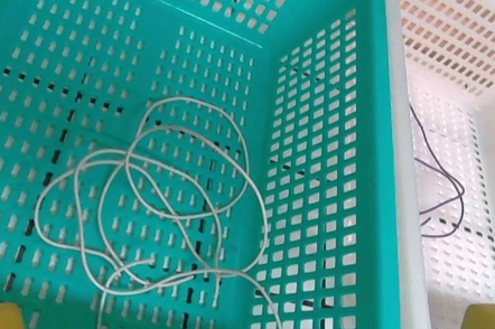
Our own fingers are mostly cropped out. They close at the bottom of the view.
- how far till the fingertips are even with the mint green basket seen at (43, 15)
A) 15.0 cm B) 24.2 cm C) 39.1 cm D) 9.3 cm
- B
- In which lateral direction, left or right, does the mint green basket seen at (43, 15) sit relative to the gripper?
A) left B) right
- A
